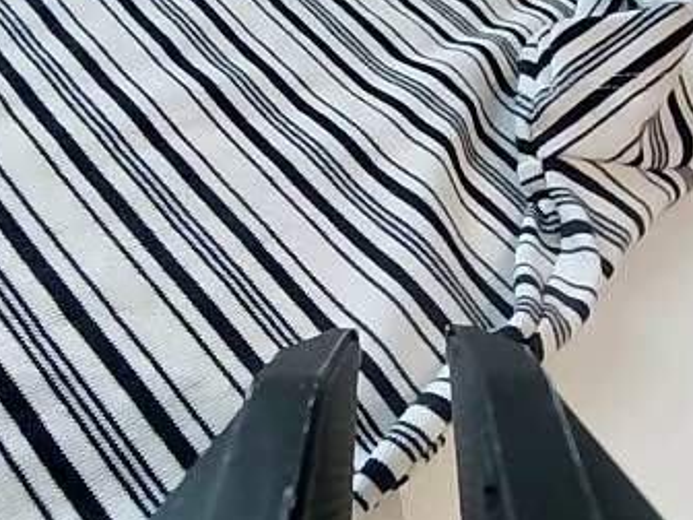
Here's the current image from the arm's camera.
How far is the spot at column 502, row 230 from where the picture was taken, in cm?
Around 15.7 cm.

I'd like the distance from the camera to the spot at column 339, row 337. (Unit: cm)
Around 9.7 cm.

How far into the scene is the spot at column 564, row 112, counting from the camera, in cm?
Around 16.7 cm.

